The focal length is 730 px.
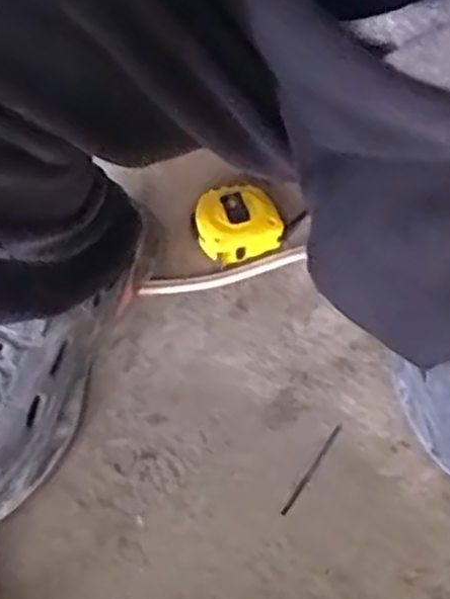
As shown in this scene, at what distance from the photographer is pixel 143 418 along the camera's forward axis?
1.767 feet

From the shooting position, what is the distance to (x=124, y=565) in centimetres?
49.1

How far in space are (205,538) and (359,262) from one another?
0.28 meters

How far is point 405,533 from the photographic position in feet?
1.60

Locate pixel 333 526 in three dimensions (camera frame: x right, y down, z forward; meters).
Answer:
(0.073, 0.147, 0.495)

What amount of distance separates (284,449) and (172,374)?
0.10 m

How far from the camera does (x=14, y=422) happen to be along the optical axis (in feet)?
1.64

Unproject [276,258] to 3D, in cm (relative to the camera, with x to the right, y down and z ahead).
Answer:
(4.2, -3.5, 59.2)

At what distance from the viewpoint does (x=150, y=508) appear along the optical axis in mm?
509

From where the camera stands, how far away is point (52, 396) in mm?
515

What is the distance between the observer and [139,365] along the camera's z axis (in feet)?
1.85

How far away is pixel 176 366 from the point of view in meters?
0.56

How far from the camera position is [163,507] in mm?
510

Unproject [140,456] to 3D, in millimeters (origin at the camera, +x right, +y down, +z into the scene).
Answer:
(-56, 106, 526)
